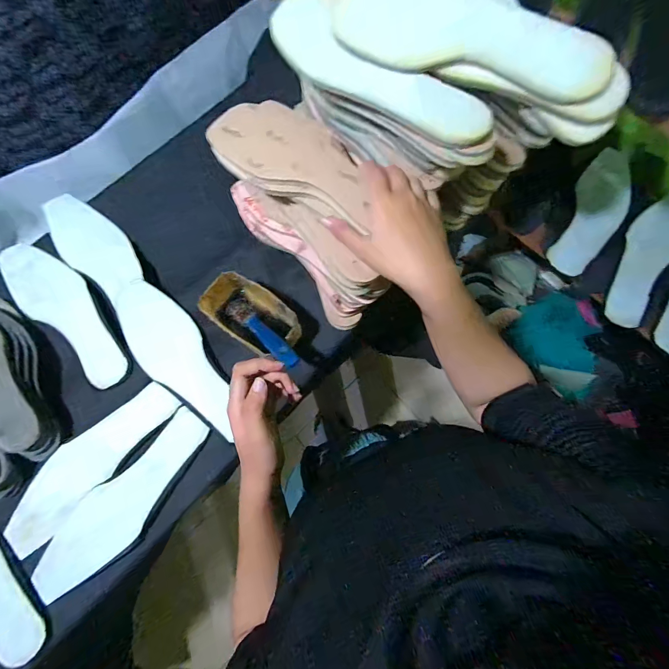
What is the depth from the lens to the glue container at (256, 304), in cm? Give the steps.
Edges: (210, 284), (294, 346)
Physical size across the view ≈ 14.2 cm
Apparent size = sqrt((294 - 210)^2 + (346 - 284)^2) = 104 px
Focal length ≈ 340 px
Depth = focal length * physical size / apparent size = 340 * 14.2 / 104 = 46.4 cm
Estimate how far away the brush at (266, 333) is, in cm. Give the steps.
Edges: (230, 300), (297, 363)
Physical size across the view ≈ 12.0 cm
Apparent size = sqrt((297 - 230)^2 + (363 - 300)^2) = 92 px
Depth = focal length * physical size / apparent size = 340 * 12.0 / 92 = 44.3 cm
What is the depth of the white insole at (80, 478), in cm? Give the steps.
Edges: (161, 386), (7, 541)
Physical size across the view ≈ 28.5 cm
Apparent size = sqrt((161 - 7)^2 + (541 - 386)^2) = 218 px
Depth = focal length * physical size / apparent size = 340 * 28.5 / 218 = 44.4 cm
